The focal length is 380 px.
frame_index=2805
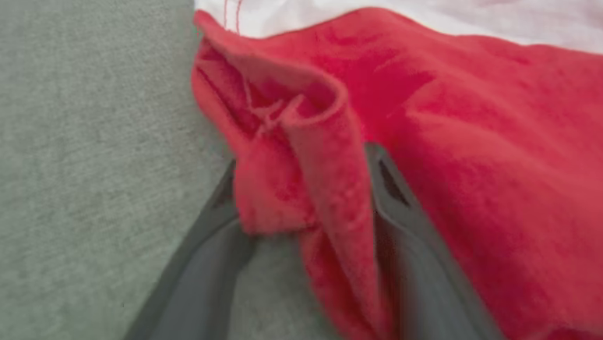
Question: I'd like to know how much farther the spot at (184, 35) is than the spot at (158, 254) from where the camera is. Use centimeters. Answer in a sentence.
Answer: The spot at (184, 35) is 4.9 centimetres farther back.

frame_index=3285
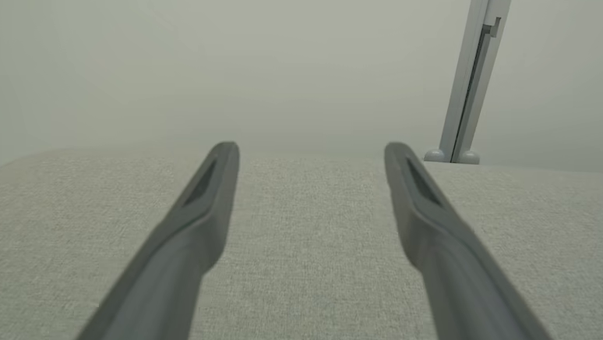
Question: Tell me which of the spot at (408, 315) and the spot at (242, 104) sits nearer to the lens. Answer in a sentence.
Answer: The spot at (408, 315) is the nearer one.

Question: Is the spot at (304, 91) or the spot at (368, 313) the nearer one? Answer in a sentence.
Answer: The nearer one is the spot at (368, 313).

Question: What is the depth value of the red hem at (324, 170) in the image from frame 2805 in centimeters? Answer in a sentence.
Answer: I'd estimate 8.4 centimetres.

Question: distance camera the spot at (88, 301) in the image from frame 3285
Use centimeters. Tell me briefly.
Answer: 27.2 centimetres or so.

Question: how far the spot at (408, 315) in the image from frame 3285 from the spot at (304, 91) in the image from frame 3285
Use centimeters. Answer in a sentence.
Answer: I get 52.4 centimetres.

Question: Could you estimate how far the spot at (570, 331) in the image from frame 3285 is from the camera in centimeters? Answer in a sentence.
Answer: It's 24.7 centimetres away.

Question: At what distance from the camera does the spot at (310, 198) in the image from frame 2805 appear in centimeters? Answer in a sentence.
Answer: It's roughly 8.8 centimetres from the lens.

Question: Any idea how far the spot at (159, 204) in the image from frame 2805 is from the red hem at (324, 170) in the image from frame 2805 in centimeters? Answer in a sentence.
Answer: It comes to 4.9 centimetres.

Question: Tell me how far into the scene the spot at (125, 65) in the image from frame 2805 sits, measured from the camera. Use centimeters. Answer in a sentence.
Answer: The spot at (125, 65) in the image from frame 2805 sits about 13.7 centimetres away.

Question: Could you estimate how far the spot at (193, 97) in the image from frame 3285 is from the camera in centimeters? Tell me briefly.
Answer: Roughly 74.2 centimetres from the viewpoint.

